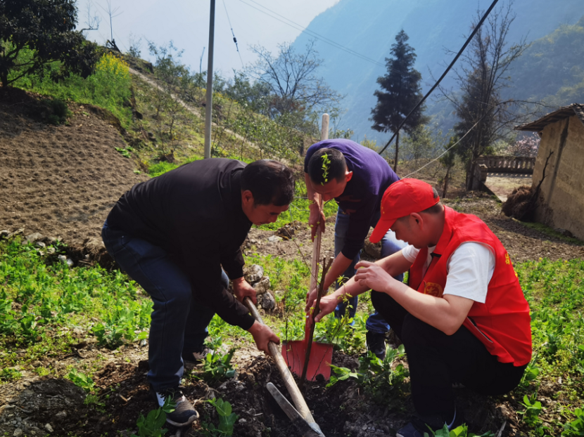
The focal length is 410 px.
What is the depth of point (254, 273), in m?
5.244
